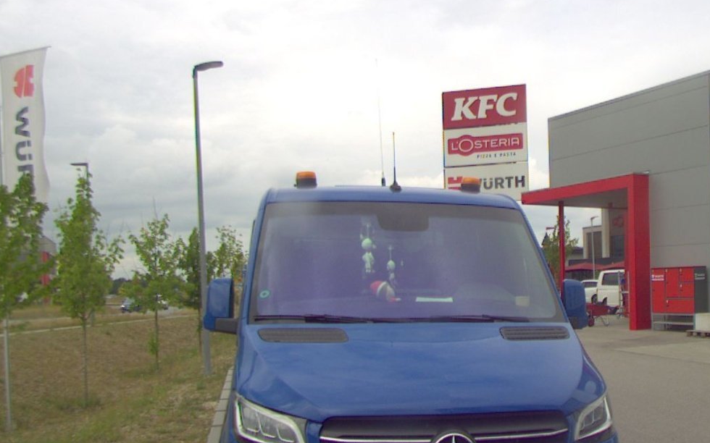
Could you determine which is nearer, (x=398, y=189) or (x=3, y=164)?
(x=398, y=189)

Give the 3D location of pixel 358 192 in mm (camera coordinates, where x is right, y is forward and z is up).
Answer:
(33, 4516, 162)

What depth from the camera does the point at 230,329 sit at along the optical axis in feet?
13.4

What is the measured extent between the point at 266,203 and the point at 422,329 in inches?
54.5

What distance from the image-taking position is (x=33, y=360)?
2343 cm

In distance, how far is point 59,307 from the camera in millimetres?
19202

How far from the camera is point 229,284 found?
4.15m

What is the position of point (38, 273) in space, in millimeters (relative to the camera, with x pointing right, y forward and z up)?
(-5600, 13481, -946)

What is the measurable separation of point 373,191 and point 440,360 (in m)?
1.64

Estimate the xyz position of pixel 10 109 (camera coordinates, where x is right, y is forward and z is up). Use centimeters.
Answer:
(-729, 1657, 223)

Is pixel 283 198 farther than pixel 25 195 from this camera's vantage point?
No

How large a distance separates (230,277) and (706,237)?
1735 cm

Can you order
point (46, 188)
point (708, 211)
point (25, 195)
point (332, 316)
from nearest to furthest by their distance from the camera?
1. point (332, 316)
2. point (25, 195)
3. point (46, 188)
4. point (708, 211)

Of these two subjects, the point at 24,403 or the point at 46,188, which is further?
the point at 24,403

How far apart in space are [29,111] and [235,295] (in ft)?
45.4

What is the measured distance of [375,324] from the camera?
142 inches

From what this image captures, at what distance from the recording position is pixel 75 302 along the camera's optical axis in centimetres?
1959

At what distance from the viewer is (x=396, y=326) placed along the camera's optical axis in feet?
11.8

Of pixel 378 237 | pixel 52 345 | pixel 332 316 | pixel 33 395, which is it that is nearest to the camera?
pixel 332 316

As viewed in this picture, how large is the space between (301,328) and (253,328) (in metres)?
0.31

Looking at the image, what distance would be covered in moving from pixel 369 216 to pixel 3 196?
35.5 ft

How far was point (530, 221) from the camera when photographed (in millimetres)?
4653

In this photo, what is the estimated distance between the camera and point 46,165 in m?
16.0
